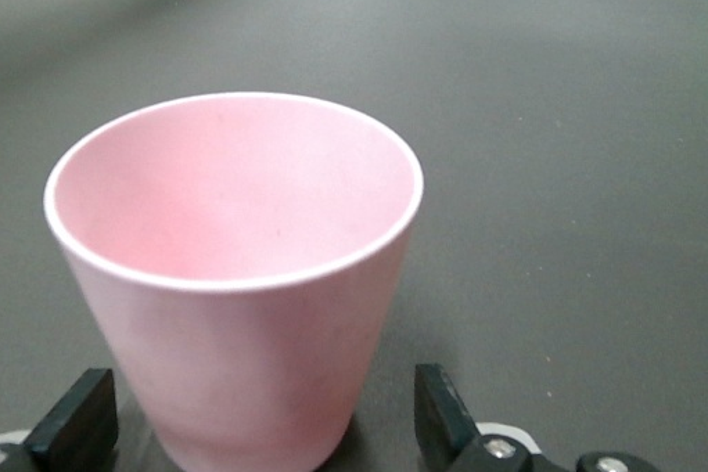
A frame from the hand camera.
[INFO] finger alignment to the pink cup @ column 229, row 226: 1.0 cm to the left, then 5.6 cm up.
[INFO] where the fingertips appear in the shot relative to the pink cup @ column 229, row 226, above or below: Below.
